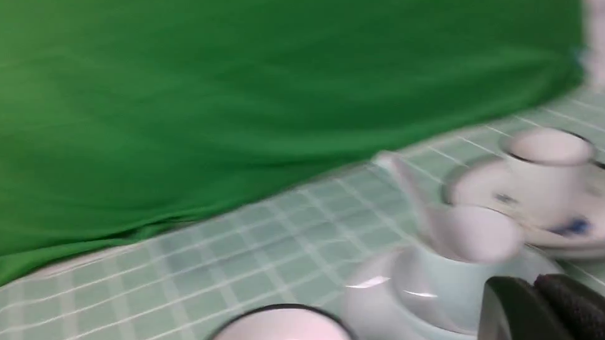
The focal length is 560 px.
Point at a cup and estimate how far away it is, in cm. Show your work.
Location: (550, 154)
Edge pixels: (527, 222), (554, 129)
Span in the image = √((554 - 527)² + (222 - 129)²) = 97 px
Real span ≈ 9.6 cm
Distance from the camera = focal length · real span / span in the image = 560 · 9.6 / 97 = 55.4 cm
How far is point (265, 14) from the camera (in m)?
0.62
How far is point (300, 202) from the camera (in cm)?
67.0
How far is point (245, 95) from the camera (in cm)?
64.5
